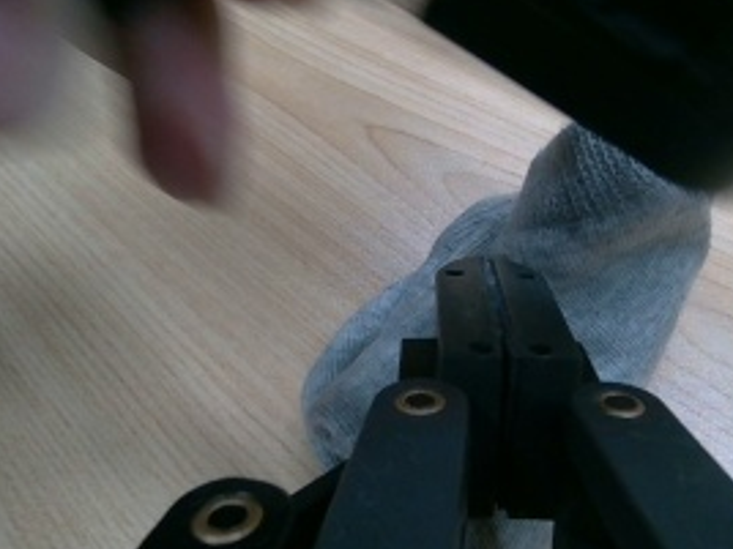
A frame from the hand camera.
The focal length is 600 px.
What's the front-to-back distance from the spot at pixel (x=600, y=446) to the sock at (x=594, y=255), relative to the camera? In cm, please.
Close to 3.4 cm.
I'm trying to figure out how much farther back the spot at pixel (x=67, y=214) is than the spot at pixel (x=274, y=416). Any idea? In cm, please.
4.7 cm more distance.
What's the range from the camera to the spot at pixel (x=94, y=296)? In cm, please.
Depth: 15.4 cm.
